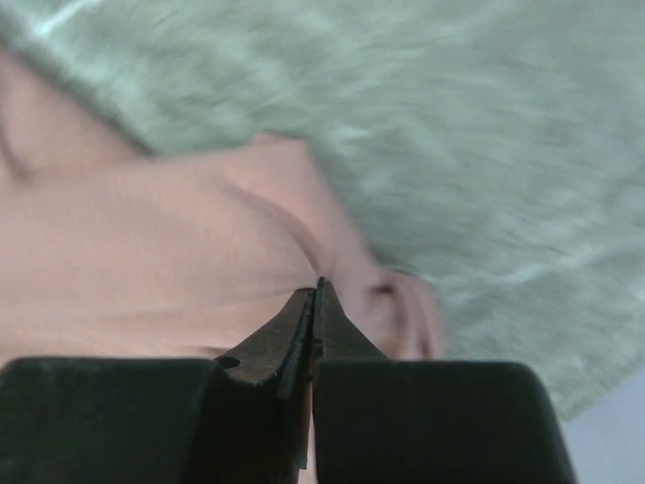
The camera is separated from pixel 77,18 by 14.2 cm.
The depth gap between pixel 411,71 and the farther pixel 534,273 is 6.7 cm.
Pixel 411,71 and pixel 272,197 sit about 8.2 cm from each other.
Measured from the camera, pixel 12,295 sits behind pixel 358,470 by 15.1 cm.
